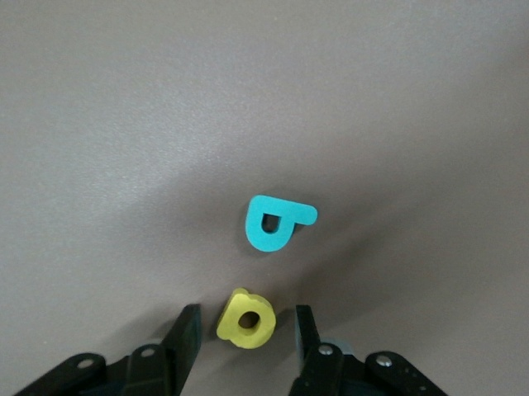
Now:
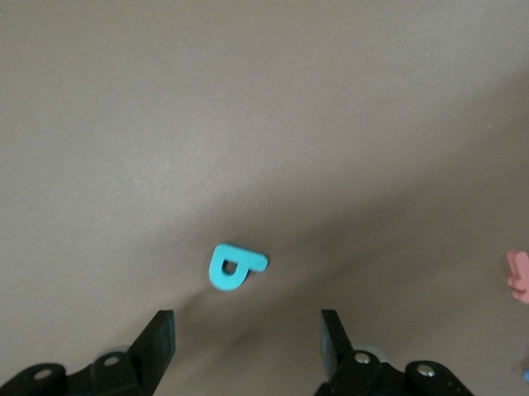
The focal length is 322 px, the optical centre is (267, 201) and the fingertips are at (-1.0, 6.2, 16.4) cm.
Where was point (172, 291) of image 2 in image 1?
[201, 259]
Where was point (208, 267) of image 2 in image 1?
[244, 225]
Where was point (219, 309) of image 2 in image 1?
[261, 275]
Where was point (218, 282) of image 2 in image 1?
[258, 242]
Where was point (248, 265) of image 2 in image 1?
[294, 218]
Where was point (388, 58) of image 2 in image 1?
out of view
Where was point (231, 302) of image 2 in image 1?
[275, 265]
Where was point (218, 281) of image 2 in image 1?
[258, 241]
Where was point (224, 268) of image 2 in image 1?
[264, 224]
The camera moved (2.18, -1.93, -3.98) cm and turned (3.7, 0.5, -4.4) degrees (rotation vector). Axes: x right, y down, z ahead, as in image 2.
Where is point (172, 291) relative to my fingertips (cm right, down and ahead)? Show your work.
Same point in image 1: (201, 259)
Lens distortion: small
With the camera's turn undone = (201, 259) rotated by (-3.7, -0.5, 4.4) degrees = (192, 275)
Parallax in x = 192 - 172 = 20 px
Pixels from centre = 192 - 267 = -75 px
Depth = (focal length * move right - pixels from centre * move ahead) / parallax = (322 * 2.18 - (-75) * (-3.98)) / 20 = (701.96 - 298.5) / 20 = 403.46 / 20 = 20.2 cm
Right of the camera = (x - centre x) * depth / focal length = (172 - 267) * 20.2 / 322 = -6.0 cm
Down from the camera = (y - centre y) * depth / focal length = (291 - 201) * 20.2 / 322 = 5.6 cm
From the fingertips = (right, down, depth) - fingertips = (-6.0, 5.6, 20.2) - (-1.0, 6.2, 16.4) = (-5.0, -0.6, 3.8) cm
If I closed now, would that point be between the fingertips? no
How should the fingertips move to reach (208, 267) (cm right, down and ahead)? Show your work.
Same point in image 1: (244, 225)
Lens distortion: small
With the camera's turn undone = (244, 225) rotated by (-3.7, -0.5, 4.4) degrees = (238, 244)
Parallax in x = 238 - 208 = 30 px
Pixels from centre = 238 - 267 = -29 px
Depth = (focal length * move right - pixels from centre * move ahead) / parallax = (322 * 2.18 - (-29) * (-3.98)) / 30 = (701.96 - 115.42) / 30 = 586.54 / 30 = 19.6 cm
Right of the camera = (x - centre x) * depth / focal length = (208 - 267) * 19.6 / 322 = -3.6 cm
Down from the camera = (y - centre y) * depth / focal length = (267 - 201) * 19.6 / 322 = 4.0 cm
From the fingertips = (right, down, depth) - fingertips = (-3.6, 4.0, 19.6) - (-1.0, 6.2, 16.4) = (-2.6, -2.2, 3.2) cm
If I closed now, would that point be between the fingertips? no
